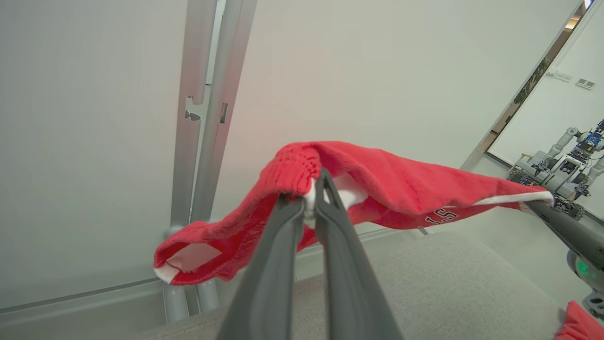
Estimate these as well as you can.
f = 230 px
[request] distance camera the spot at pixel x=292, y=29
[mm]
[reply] About 328 mm from the camera.
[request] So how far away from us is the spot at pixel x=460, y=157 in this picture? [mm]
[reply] It's roughly 875 mm from the lens.
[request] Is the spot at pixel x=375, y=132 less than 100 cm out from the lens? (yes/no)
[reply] yes
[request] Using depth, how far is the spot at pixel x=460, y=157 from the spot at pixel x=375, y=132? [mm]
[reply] Looks like 545 mm.
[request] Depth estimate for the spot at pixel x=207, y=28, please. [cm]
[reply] I'd estimate 28.0 cm.
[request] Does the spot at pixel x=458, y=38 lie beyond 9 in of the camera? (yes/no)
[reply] yes
